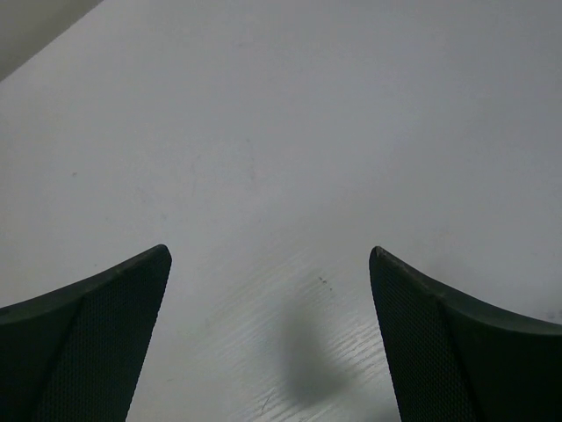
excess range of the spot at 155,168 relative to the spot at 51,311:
23.0 cm
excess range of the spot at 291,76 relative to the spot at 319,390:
10.4 cm
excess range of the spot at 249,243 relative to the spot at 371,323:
4.8 cm
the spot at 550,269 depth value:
17.6 cm
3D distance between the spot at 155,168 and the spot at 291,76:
14.4 cm
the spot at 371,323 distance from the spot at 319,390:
4.7 cm
